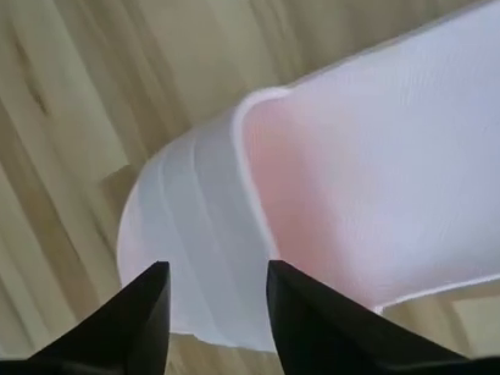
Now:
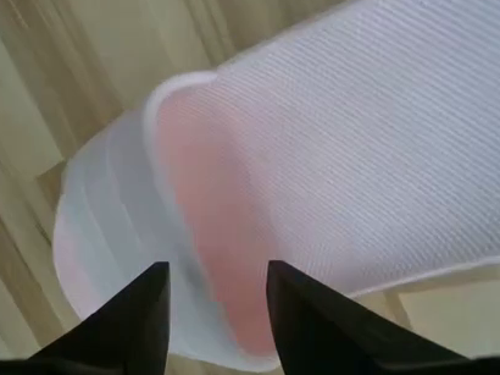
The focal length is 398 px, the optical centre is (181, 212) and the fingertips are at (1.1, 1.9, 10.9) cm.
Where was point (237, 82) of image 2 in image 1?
[311, 97]
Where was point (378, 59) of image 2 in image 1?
[460, 75]
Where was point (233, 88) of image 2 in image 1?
[307, 103]
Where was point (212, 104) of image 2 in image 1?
[288, 117]
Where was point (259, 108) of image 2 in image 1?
[329, 121]
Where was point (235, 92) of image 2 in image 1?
[309, 106]
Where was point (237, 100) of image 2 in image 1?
[310, 114]
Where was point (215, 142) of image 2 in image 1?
[285, 151]
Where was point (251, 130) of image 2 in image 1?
[321, 141]
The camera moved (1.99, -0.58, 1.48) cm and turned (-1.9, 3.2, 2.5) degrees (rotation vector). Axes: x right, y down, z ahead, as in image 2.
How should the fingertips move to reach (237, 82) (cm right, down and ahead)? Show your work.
In image 1: (311, 97)
Lens distortion: small
Without the rotation = (311, 97) rotated by (1.9, -3.2, -2.5) degrees = (283, 79)
Shift in x = 283 - 237 = 46 px
Pixels from centre = 283 - 181 = 102 px
Depth = (focal length × move right - pixels from centre × move ahead) / shift = (398 × 1.99 - 102 × 1.48) / 46 = (792.02 - 150.96) / 46 = 641.06 / 46 = 13.9 cm
Right of the camera = (x - centre x) × depth / focal length = (237 - 181) × 13.9 / 398 = 2.0 cm
Down from the camera = (y - centre y) × depth / focal length = (82 - 212) × 13.9 / 398 = -4.5 cm
Offset = (right, down, depth) - fingertips = (2.0, -4.5, 13.9) - (1.1, 1.9, 10.9) = (0.9, -6.4, 3.0) cm
Is that point where the fingertips would close? no
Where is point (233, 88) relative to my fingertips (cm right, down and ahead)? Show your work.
In image 1: (307, 103)
Lens distortion: small
Without the rotation = (307, 103) rotated by (1.9, -3.2, -2.5) degrees = (279, 86)
Shift in x = 279 - 233 = 46 px
Pixels from centre = 279 - 181 = 98 px
Depth = (focal length × move right - pixels from centre × move ahead) / shift = (398 × 1.99 - 98 × 1.48) / 46 = (792.02 - 145.04) / 46 = 646.98 / 46 = 14.1 cm
Right of the camera = (x - centre x) × depth / focal length = (233 - 181) × 14.1 / 398 = 1.8 cm
Down from the camera = (y - centre y) × depth / focal length = (88 - 212) × 14.1 / 398 = -4.4 cm
Offset = (right, down, depth) - fingertips = (1.8, -4.4, 14.1) - (1.1, 1.9, 10.9) = (0.7, -6.3, 3.2) cm
Is that point where the fingertips would close? no
